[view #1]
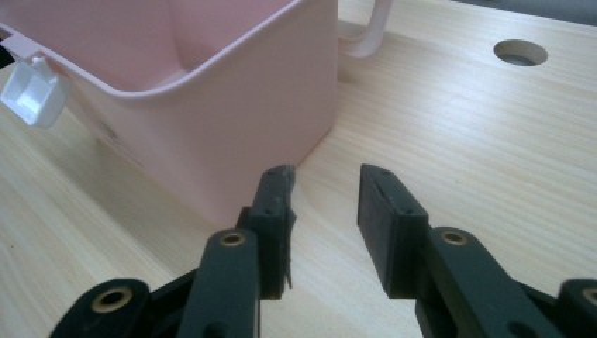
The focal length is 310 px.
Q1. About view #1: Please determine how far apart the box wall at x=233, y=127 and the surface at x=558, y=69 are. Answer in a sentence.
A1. The box wall at x=233, y=127 and the surface at x=558, y=69 sit about 326 mm from each other.

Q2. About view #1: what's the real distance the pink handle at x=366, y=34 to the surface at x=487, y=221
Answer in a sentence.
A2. The 3D distance between the pink handle at x=366, y=34 and the surface at x=487, y=221 comes to 189 mm.

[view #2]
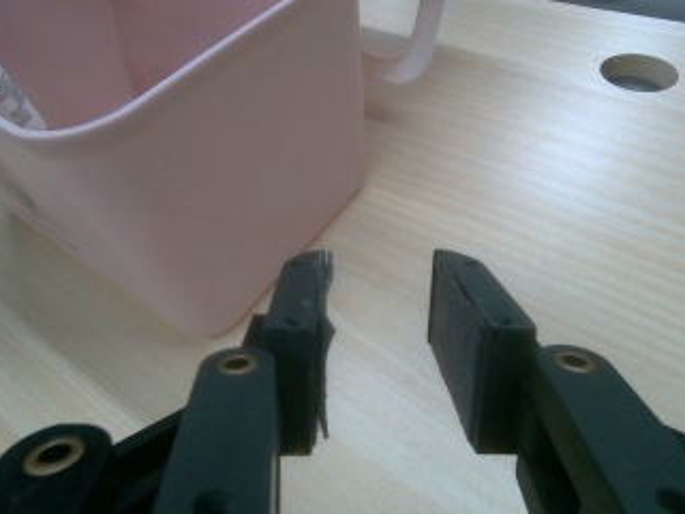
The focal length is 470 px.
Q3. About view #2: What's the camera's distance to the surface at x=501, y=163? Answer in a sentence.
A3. From the lens, the surface at x=501, y=163 is about 288 mm away.

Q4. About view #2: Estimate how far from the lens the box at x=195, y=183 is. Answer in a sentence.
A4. The distance from the camera to the box at x=195, y=183 is 169 mm.

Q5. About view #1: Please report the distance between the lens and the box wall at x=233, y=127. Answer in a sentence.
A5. The distance between the lens and the box wall at x=233, y=127 is 168 mm.

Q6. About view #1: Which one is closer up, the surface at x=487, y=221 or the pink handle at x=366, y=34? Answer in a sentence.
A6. Between the surface at x=487, y=221 and the pink handle at x=366, y=34, the one that comes first in depth is the surface at x=487, y=221.

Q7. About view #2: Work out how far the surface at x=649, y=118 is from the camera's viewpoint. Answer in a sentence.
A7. From the lens, the surface at x=649, y=118 is about 300 mm away.

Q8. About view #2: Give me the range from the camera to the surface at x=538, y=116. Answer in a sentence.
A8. The range from the camera to the surface at x=538, y=116 is 312 mm.

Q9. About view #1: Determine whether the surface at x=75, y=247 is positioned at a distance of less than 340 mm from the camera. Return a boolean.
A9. True

